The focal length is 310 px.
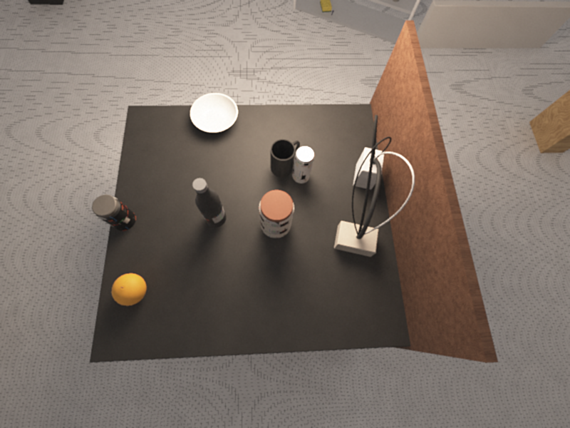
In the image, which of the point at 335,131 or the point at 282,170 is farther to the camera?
the point at 335,131

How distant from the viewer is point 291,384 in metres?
1.329

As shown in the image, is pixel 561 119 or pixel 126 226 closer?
pixel 126 226

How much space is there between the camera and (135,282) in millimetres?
790

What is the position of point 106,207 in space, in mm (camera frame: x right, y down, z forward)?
(-449, -17, 790)

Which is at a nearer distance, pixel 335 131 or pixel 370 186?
pixel 370 186

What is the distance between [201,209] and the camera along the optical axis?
2.566 ft

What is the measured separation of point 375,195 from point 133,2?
2.188 metres

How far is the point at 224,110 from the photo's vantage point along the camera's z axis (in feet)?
3.430

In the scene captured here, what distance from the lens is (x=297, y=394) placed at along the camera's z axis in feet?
4.323

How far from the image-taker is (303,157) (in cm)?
85.3

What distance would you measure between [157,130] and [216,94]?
0.227m

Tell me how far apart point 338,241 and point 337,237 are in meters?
0.024

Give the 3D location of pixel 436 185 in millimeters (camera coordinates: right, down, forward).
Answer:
(328, -63, 681)

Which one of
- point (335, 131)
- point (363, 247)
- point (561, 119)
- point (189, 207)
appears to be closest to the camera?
point (363, 247)

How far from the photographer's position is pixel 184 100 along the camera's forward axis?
1794 millimetres

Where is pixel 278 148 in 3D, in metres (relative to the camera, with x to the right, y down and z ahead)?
(-0.020, -0.195, 0.941)

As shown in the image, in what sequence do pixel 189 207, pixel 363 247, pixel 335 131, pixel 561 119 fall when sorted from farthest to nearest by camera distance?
pixel 561 119
pixel 335 131
pixel 189 207
pixel 363 247

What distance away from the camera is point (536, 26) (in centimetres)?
189.0

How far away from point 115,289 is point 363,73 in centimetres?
178.6

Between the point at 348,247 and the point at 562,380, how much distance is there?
1.331 meters

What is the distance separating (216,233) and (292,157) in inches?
12.18

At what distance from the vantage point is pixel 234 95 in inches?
71.69
